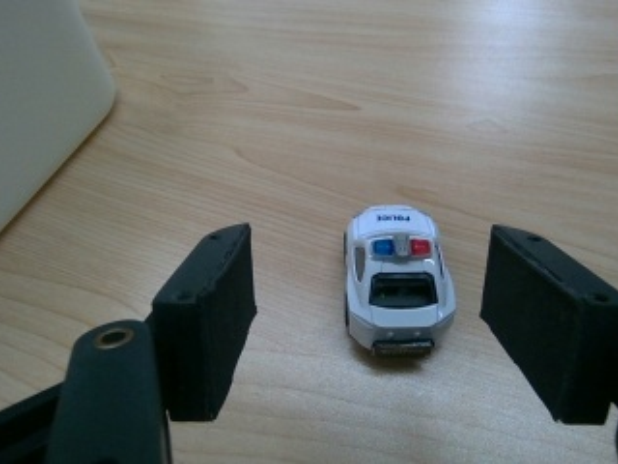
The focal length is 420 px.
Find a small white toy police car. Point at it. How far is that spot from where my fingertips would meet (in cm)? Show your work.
Where the fingertips would meet: at (366, 256), depth ≈ 11.2 cm
Small white toy police car: at (400, 296), depth ≈ 15.0 cm
Ahead = object depth − fingertip depth = 15.0 − 11.2 = 3.8 cm
Right of the fingertips ≈ 1.5 cm
Down from the fingertips ≈ 1.7 cm
Distance = √(ahead² + right² + down²) = √(3.8² + 1.5² + 1.7²) = 4.4 cm
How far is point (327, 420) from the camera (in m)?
0.154
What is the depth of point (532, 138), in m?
0.227
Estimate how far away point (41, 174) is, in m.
0.214
